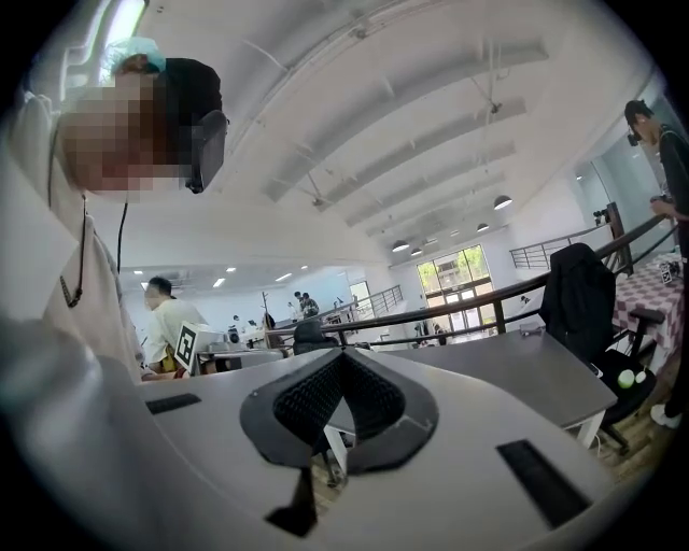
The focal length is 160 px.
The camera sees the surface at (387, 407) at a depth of 7.2 cm.
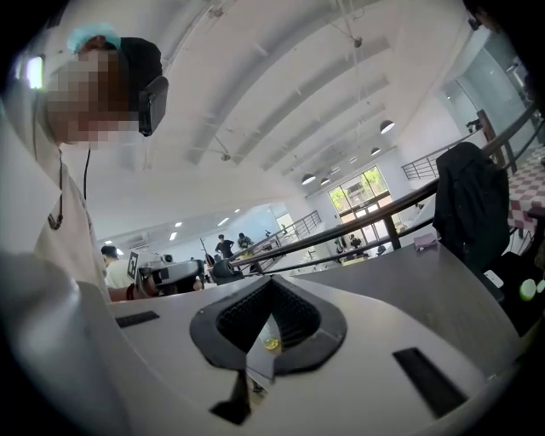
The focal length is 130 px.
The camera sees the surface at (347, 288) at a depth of 49.9 cm.
